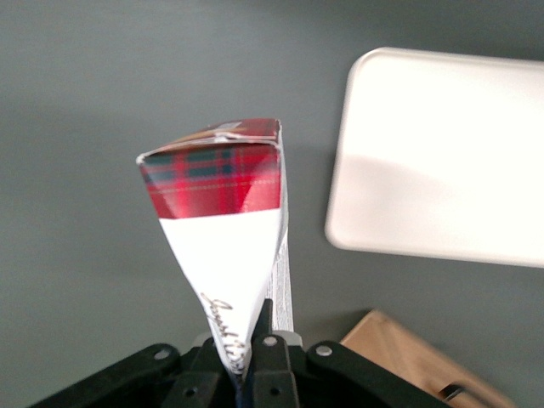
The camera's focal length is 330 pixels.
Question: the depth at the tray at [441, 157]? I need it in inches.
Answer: ~17.2 in

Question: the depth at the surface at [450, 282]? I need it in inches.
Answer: ~19.9 in

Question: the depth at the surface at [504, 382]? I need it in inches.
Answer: ~22.2 in

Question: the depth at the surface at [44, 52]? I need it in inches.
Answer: ~16.3 in

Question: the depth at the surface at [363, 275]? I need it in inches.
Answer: ~20.0 in

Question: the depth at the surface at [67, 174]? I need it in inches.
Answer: ~18.5 in

